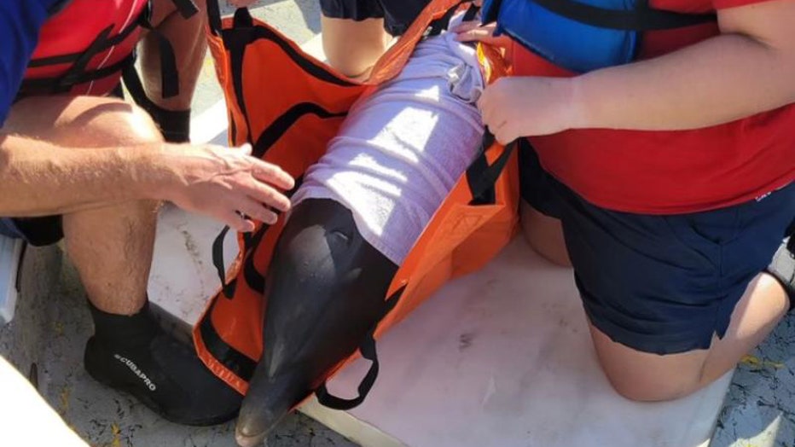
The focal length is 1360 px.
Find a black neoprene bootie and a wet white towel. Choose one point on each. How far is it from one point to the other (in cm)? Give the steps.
Black neoprene bootie: pixel (157, 370), depth ≈ 208.3 cm
Wet white towel: pixel (404, 146), depth ≈ 199.1 cm
Difference across the image ≈ 50.6 cm
Depth difference = 208.3 - 199.1 = 9.2 cm
Total distance = √(difference across the image² + depth difference²) = √(50.6² + 9.2²) = 51.4 cm
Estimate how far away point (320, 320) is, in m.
1.923
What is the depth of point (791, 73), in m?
1.699
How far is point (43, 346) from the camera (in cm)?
218.5
